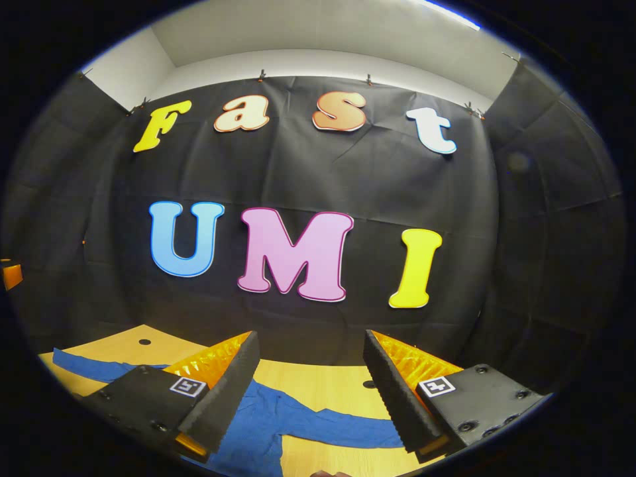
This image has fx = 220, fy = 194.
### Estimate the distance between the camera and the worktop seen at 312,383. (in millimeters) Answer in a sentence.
The scene depth at the worktop seen at 312,383 is 527 millimetres.

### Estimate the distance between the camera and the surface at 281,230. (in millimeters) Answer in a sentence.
The scene depth at the surface at 281,230 is 650 millimetres.

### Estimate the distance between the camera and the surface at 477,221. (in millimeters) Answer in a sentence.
The scene depth at the surface at 477,221 is 643 millimetres.

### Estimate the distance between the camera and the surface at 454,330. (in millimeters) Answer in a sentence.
The scene depth at the surface at 454,330 is 645 millimetres.

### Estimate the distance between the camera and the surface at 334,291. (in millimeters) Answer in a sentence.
The scene depth at the surface at 334,291 is 648 millimetres.

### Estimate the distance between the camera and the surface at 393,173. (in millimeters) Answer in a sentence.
The scene depth at the surface at 393,173 is 656 millimetres.

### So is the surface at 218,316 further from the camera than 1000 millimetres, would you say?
No

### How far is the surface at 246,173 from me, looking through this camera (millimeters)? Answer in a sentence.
The camera is separated from the surface at 246,173 by 654 millimetres.

